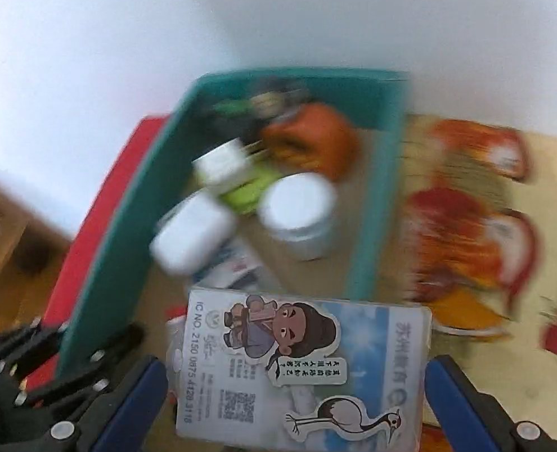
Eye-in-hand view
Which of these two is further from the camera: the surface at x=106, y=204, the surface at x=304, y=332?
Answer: The surface at x=106, y=204 is deeper.
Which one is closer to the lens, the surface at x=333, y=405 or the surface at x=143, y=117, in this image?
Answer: Going with the surface at x=333, y=405.
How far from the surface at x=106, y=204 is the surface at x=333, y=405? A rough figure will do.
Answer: Roughly 302 millimetres in a straight line.
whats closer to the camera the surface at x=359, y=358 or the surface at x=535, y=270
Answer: The surface at x=359, y=358 is closer to the camera.
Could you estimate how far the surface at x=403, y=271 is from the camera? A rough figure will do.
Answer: Estimated at 198 millimetres.
